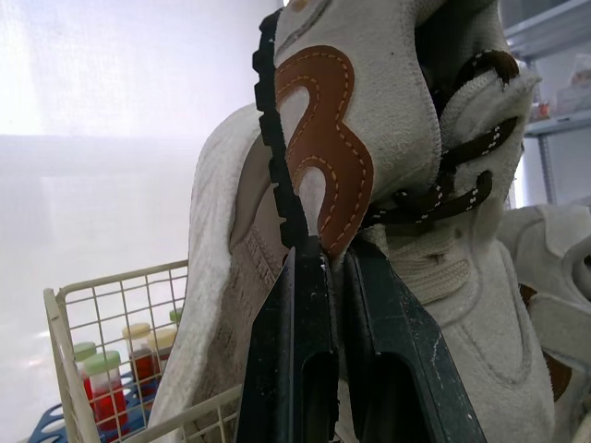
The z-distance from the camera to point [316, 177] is 8.9 cm.
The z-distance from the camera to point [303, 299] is 6.9 cm.
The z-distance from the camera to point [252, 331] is 6.7 cm.
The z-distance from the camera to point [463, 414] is 5.5 cm.
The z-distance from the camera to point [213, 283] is 16.6 cm.
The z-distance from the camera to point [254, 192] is 15.4 cm.
